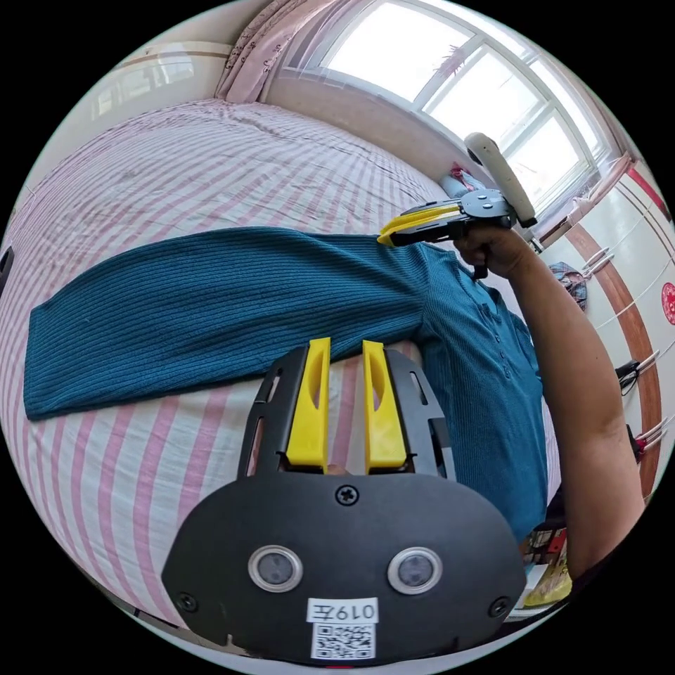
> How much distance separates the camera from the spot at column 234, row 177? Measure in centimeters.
It's about 30.4 cm away.
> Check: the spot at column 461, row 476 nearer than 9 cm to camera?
Nope.
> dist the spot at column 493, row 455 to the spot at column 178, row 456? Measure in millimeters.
Best guess: 484 mm.
